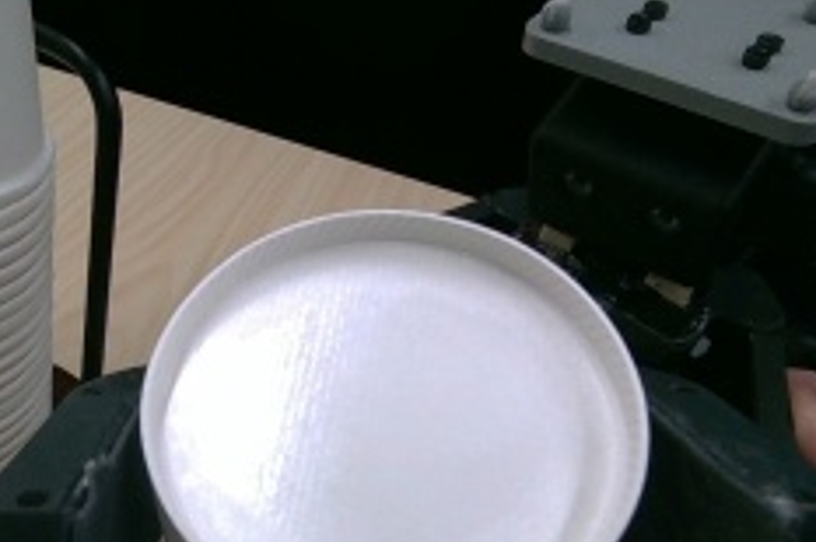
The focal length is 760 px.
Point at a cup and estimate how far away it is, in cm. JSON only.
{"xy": [393, 417], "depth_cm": 7.8}
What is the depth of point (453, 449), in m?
0.08
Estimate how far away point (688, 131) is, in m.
0.15
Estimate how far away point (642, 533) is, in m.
0.09
